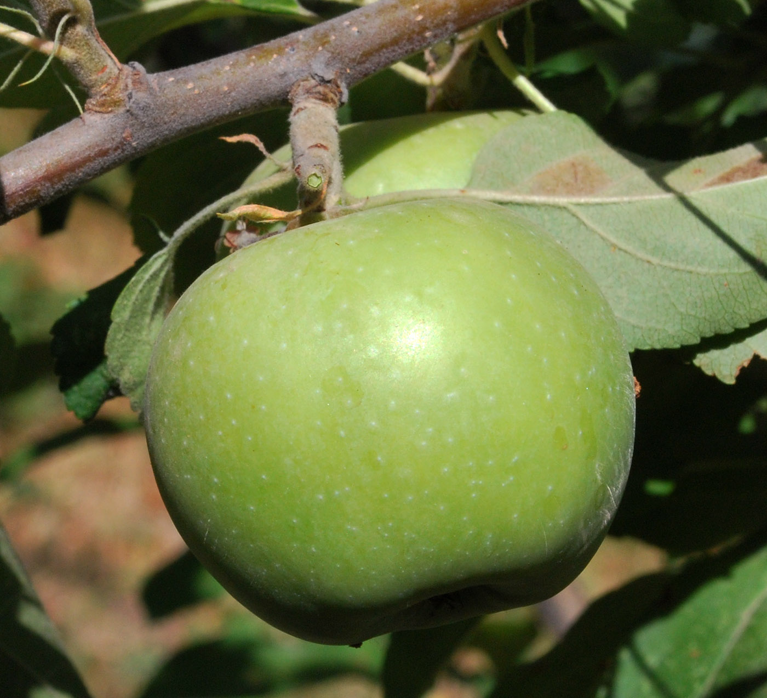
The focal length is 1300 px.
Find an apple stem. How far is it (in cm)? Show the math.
Location: (316, 142)
Endpoints: (314, 78), (316, 217)
Size in pixels = √((316 − 314)² + (217 − 78)²) = 139 px
True size ≈ 2.0 cm
Depth = focal length × true size / size in pixels = 1300 × 2.0 / 139 = 18.7 cm
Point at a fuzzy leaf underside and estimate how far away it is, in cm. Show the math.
Location: (138, 324)
Endpoints: (122, 393), (162, 249)
Size in pixels = √((162 − 122)² + (393 − 249)²) = 149 px
True size ≈ 2.4 cm
Depth = focal length × true size / size in pixels = 1300 × 2.4 / 149 = 20.9 cm
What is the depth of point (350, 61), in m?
0.191
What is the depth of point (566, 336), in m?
0.177
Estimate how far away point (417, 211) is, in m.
0.183
